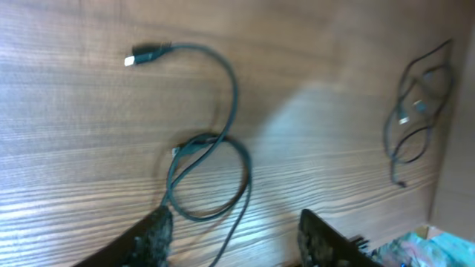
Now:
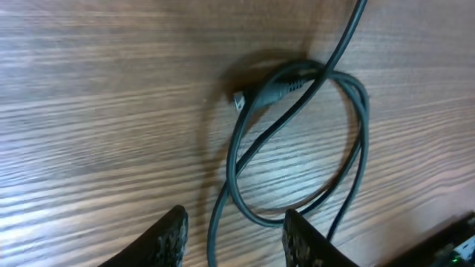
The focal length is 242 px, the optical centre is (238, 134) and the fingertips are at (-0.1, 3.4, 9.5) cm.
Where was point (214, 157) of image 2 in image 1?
[162, 178]
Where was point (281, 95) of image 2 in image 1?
[197, 150]
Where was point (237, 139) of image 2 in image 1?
[172, 170]
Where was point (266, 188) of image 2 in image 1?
[191, 198]
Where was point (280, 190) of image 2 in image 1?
[200, 201]
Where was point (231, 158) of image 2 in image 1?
[168, 179]
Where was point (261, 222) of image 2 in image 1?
[191, 218]
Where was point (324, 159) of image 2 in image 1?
[227, 185]
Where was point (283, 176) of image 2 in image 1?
[201, 193]
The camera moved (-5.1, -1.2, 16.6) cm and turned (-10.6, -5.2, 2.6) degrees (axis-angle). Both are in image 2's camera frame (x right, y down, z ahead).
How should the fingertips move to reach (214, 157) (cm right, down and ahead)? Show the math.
In image 1: (162, 178)
Lens distortion: small
With the camera's turn undone = (162, 178) rotated by (10.6, 5.2, -2.6) degrees = (188, 135)
Parallax in x = 188 - 214 = -26 px
Pixels from centre = 188 - 238 = -50 px
Depth = (focal length * move right - pixels from centre * move ahead) / parallax = (242 * (-5.1) - (-50) * 16.6) / (-26) = (-1234.2 - (-830)) / (-26) = -404.2 / (-26) = 15.5 cm
Right of the camera = (x - centre x) * depth / focal length = (214 - 238) * 15.5 / 242 = -1.5 cm
Down from the camera = (y - centre y) * depth / focal length = (157 - 134) * 15.5 / 242 = 1.5 cm
Offset = (right, down, depth) - fingertips = (-1.5, 1.5, 15.5) - (-0.1, 3.4, 9.5) = (-1.4, -1.9, 6.0) cm
Would closing now pinch that exact spot? no
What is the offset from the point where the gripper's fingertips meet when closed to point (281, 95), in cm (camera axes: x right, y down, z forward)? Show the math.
In image 1: (197, 150)
Lens distortion: small
With the camera's turn undone = (197, 150) rotated by (10.6, 5.2, -2.6) degrees = (219, 106)
Parallax in x = 219 - 281 = -62 px
Pixels from centre = 219 - 238 = -19 px
Depth = (focal length * move right - pixels from centre * move ahead) / parallax = (242 * (-5.1) - (-19) * 16.6) / (-62) = (-1234.2 - (-315.4)) / (-62) = -918.8 / (-62) = 14.8 cm
Right of the camera = (x - centre x) * depth / focal length = (281 - 238) * 14.8 / 242 = 2.6 cm
Down from the camera = (y - centre y) * depth / focal length = (95 - 134) * 14.8 / 242 = -2.4 cm
Offset = (right, down, depth) - fingertips = (2.6, -2.4, 14.8) - (-0.1, 3.4, 9.5) = (2.7, -5.8, 5.3) cm
Would closing now pinch that exact spot? no
